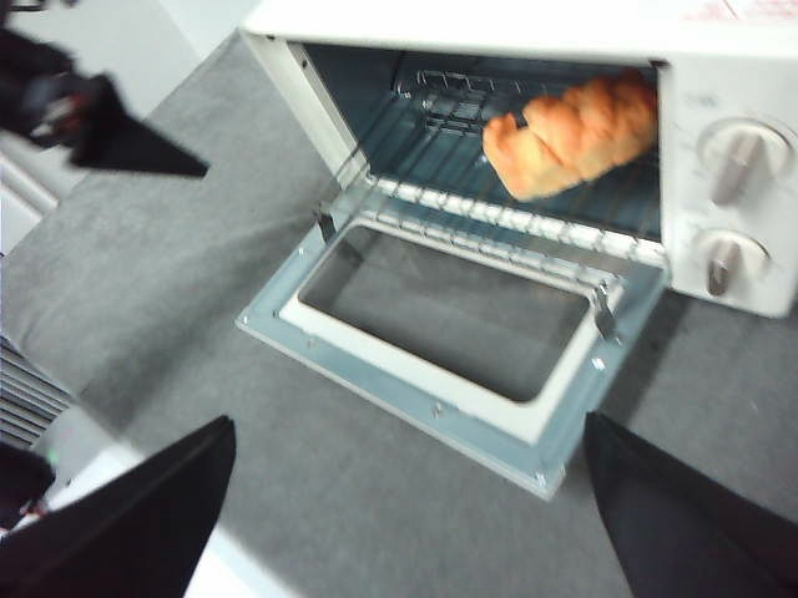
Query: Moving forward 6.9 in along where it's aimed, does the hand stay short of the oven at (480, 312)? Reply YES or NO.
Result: YES.
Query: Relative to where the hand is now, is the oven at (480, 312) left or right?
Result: right
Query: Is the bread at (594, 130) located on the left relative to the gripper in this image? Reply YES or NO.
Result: NO.
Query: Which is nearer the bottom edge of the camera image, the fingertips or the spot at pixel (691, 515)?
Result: The spot at pixel (691, 515).
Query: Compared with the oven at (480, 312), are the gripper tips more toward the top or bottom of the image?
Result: Bottom.
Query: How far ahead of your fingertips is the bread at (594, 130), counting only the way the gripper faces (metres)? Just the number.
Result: 0.243
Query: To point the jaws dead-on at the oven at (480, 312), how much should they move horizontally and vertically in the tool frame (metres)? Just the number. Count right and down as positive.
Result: [0.056, 0.098]
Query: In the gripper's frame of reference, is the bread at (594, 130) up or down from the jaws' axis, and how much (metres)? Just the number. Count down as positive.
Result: -0.044
